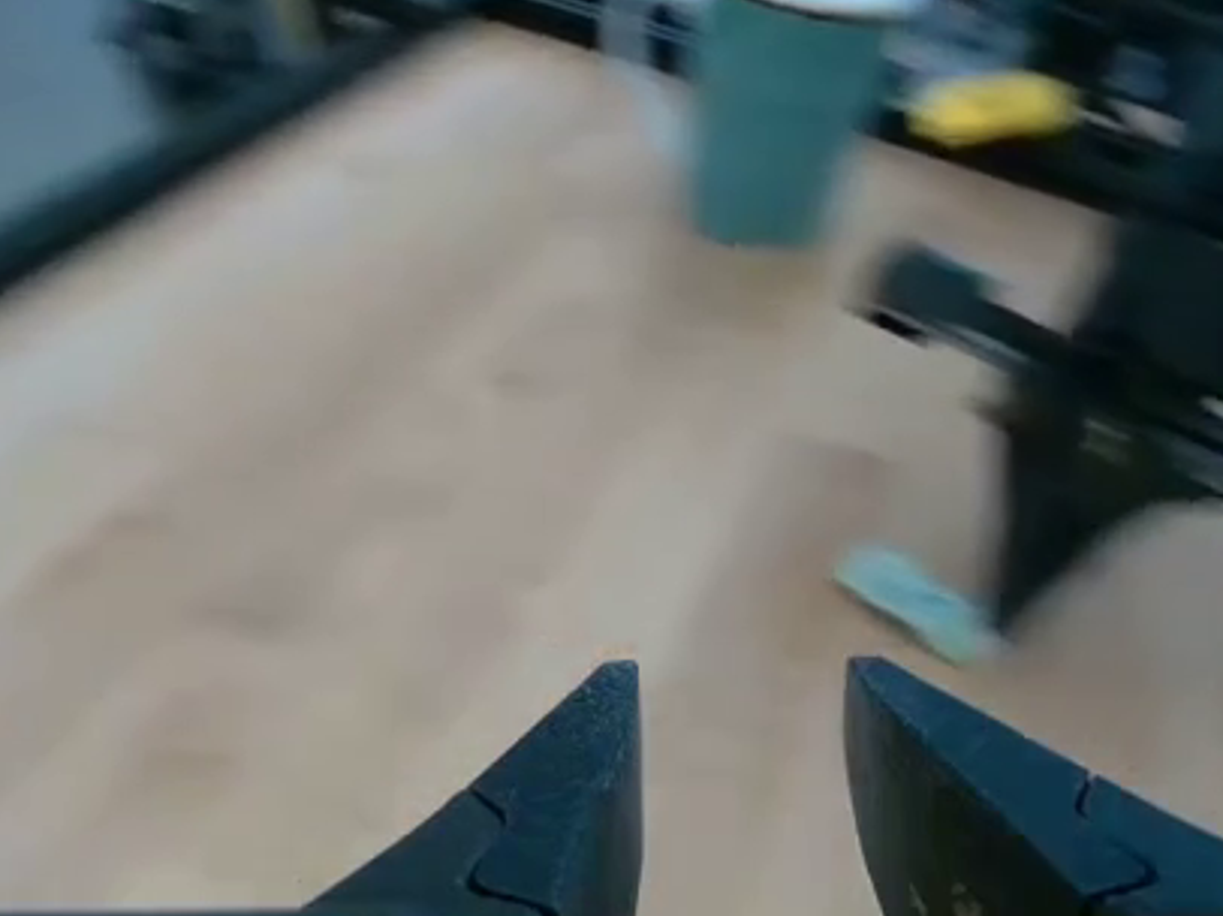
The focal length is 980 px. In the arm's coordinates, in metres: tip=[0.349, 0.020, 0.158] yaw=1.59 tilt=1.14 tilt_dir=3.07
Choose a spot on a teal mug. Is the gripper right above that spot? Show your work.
Teal mug: pixel (796, 22)
Going straight down, the gripper lands: below the image
Gap right in the image ≈ 0.062 m
Gap up in the image ≈ 0.370 m
Image right, in the arm's axes = (cos(yaw), sin(yaw)) = (cos(1.59), sin(1.59)) = (-0.019, 1.000)
Image up, in the arm's axes = (-sin(yaw), cos(yaw)) = (-1.000, -0.019)
Move = gap right × image right + gap up × image up = 0.062 × (-0.019, 1.000) + 0.370 × (-1.000, -0.019) = (-0.371, 0.055) m
Goal = tip + move = (0.349, 0.020) + (-0.371, 0.055) = (-0.022, 0.075) m
Distance to move = √((-0.371)² + 0.055²) = 0.375 m
Lined up (within 0.02 m)? 0.375 ≥ 0.02, so no
